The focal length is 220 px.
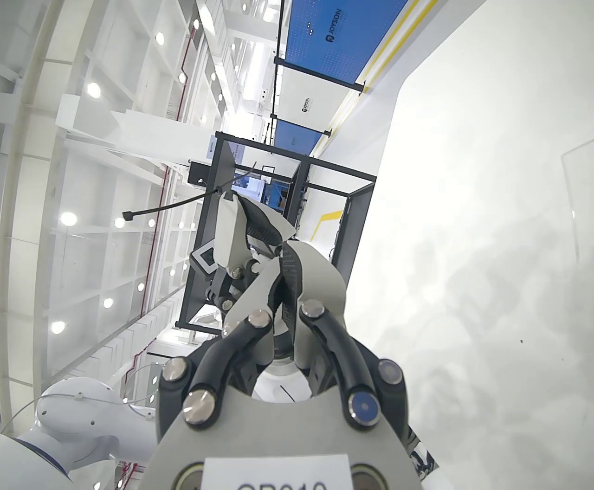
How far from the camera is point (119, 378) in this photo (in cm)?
371.5

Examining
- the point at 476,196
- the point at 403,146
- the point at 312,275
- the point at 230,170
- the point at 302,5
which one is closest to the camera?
the point at 312,275

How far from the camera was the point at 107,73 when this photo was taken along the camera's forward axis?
251.3cm

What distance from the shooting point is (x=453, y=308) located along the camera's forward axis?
253 millimetres

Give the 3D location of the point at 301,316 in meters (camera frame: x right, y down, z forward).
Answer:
(0.005, 0.028, 0.084)

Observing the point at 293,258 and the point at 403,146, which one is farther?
the point at 403,146

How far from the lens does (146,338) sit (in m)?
4.349

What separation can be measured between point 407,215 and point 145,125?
336.4 cm

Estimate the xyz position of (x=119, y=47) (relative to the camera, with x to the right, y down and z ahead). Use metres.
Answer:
(-2.209, -2.581, 2.611)

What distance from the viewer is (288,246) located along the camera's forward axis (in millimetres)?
110

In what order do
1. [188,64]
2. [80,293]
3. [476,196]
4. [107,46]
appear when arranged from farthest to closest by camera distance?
[188,64], [80,293], [107,46], [476,196]

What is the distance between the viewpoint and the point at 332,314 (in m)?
0.084

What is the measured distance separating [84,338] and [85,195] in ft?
7.147

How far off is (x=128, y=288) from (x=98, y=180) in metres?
2.146

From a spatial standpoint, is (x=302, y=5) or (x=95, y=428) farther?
(x=302, y=5)

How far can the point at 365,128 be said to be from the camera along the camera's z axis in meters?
2.418

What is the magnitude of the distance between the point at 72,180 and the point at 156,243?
2200 millimetres

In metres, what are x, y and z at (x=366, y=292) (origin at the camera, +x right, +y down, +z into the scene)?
(0.162, 0.103, 0.464)

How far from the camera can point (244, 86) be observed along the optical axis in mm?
4797

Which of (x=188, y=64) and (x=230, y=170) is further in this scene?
(x=188, y=64)

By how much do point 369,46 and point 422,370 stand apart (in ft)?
10.561

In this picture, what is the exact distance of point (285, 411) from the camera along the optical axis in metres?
0.057

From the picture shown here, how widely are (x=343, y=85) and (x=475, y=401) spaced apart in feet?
11.925
